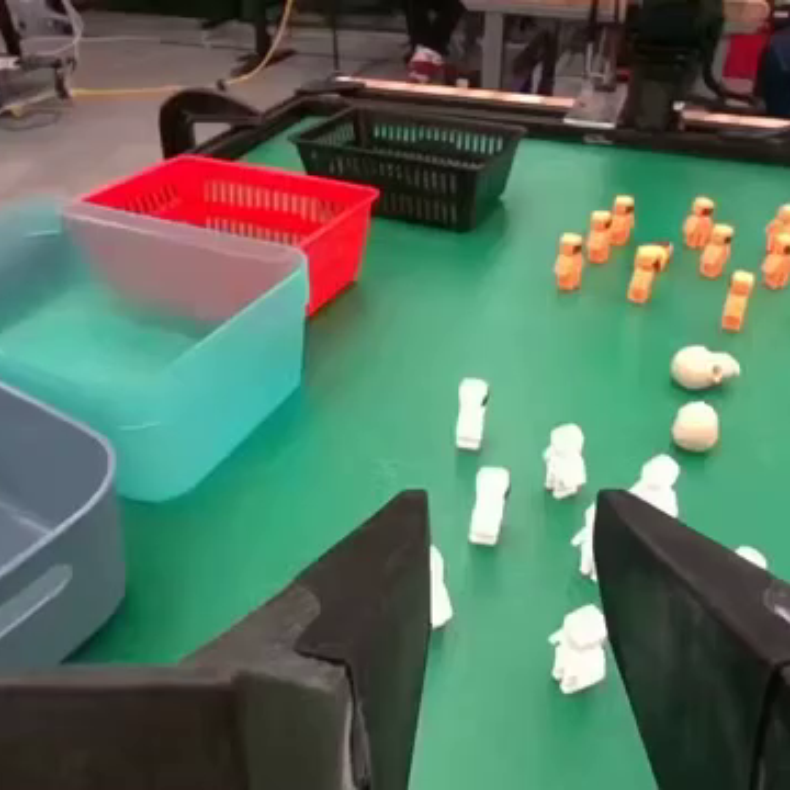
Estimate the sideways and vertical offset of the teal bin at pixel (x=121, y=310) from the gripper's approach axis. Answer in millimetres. It's 198 mm left and 34 mm down.
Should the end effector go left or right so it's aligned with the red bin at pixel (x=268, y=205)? Looks like left.
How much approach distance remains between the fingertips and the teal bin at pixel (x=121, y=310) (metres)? Roughly 0.30 m.
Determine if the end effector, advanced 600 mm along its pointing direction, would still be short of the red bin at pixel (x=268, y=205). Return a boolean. false
